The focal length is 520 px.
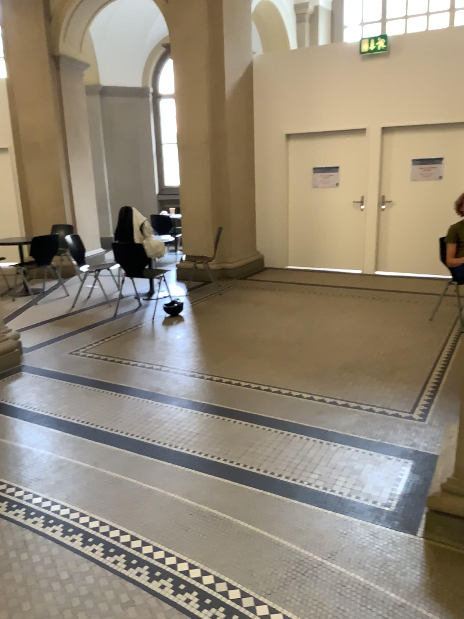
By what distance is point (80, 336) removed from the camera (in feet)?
16.3

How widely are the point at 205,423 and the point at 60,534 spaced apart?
116cm

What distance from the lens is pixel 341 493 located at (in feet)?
8.07

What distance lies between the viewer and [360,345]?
4.47 metres

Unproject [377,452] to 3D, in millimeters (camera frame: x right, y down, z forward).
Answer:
(777, 779, 2805)

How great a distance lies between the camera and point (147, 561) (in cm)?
208

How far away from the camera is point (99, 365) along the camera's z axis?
4234 millimetres

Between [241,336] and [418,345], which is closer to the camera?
[418,345]

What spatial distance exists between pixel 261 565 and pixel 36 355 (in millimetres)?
3098

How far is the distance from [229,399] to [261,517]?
130cm

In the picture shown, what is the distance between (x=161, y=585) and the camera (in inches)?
77.0

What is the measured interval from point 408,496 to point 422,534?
0.29 metres

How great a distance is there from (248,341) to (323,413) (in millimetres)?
1537

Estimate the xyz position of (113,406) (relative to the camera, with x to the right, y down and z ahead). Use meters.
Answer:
(-0.80, 0.66, 3.49)

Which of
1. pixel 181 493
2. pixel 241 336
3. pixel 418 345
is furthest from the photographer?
pixel 241 336

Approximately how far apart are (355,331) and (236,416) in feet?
6.43

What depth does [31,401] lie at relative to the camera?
11.8 ft

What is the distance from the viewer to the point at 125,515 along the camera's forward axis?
2.36m

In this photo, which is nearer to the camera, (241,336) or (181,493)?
(181,493)

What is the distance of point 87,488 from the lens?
8.43ft

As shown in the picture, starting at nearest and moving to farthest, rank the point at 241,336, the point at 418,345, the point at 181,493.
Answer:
the point at 181,493
the point at 418,345
the point at 241,336

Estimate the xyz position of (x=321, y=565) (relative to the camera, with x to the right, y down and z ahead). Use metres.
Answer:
(0.34, 1.00, 2.03)
